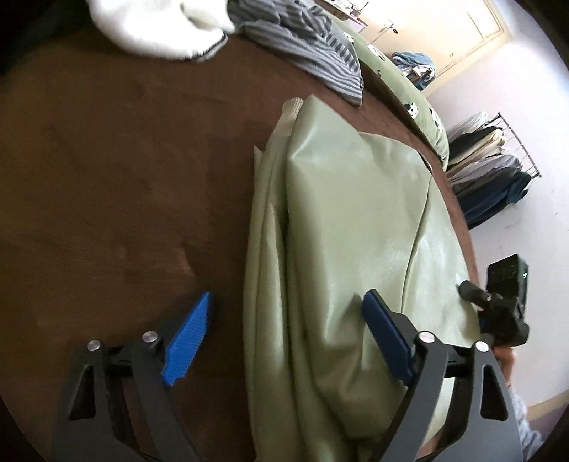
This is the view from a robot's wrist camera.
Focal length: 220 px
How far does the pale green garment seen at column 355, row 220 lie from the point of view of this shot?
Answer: 129 mm
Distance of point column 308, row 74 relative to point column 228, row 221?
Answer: 389 mm
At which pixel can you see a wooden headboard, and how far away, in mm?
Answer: I can't answer that: there isn't a wooden headboard in the photo.
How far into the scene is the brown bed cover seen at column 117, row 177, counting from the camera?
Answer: 102 mm
